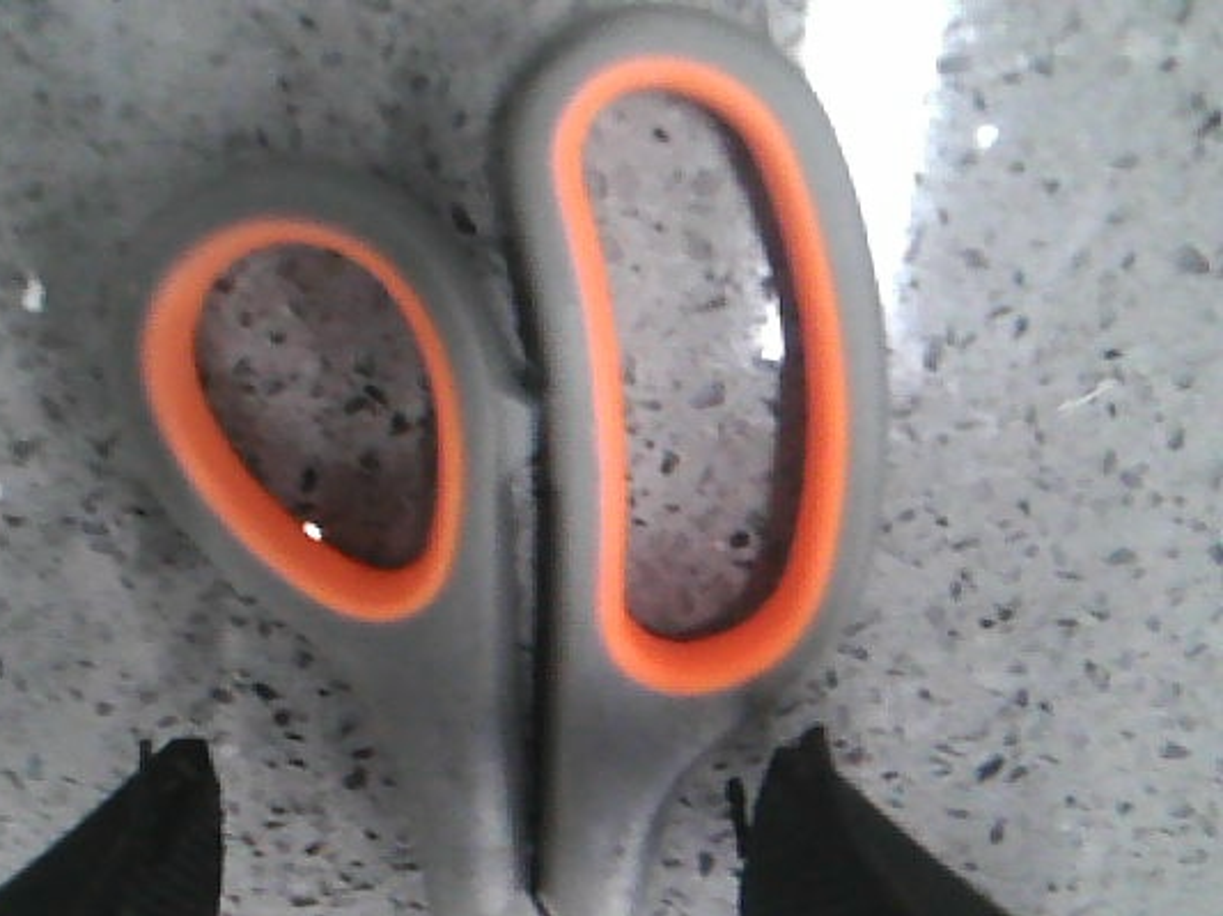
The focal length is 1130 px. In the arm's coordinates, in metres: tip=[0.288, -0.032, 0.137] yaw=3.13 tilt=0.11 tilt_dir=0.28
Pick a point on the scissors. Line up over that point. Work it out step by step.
Scissors: at (579, 529)
Going straight down, the gripper lands at: (496, 761)
Error right in the image ≈ 0.007 m
Error up in the image ≈ 0.029 m
Image right, in the arm's axes = (cos(yaw), sin(yaw)) = (cos(3.13), sin(3.13)) = (-1.000, 0.012)
Image up, in the arm's axes = (-sin(yaw), cos(yaw)) = (-0.012, -1.000)
Move = error right * image right + error up * image up = 0.007 * (-1.000, 0.012) + 0.029 * (-0.012, -1.000) = (-0.007, -0.029) m
Goal = tip + move = (0.288, -0.032) + (-0.007, -0.029) = (0.281, -0.061) m
Length of the move = sqrt((-0.007)^2 + (-0.029)^2) = 0.030 m
Lined up already (within 0.02 m)? 0.030 >= 0.02, so no
